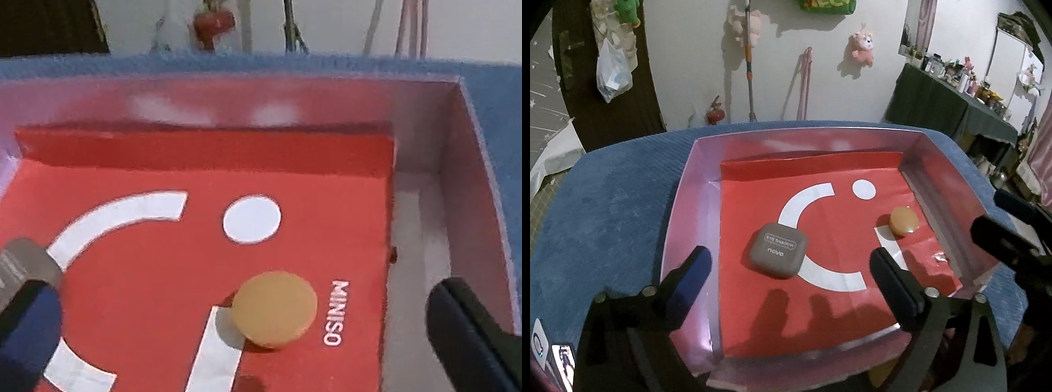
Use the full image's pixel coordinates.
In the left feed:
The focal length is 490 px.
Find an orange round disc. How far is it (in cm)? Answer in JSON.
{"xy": [276, 308], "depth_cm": 20.7}
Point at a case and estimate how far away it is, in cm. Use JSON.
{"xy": [22, 267], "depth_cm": 24.2}
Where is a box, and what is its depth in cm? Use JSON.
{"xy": [481, 170], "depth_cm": 18.9}
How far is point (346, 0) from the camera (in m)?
1.40
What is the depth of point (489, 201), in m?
0.18
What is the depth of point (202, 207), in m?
0.28
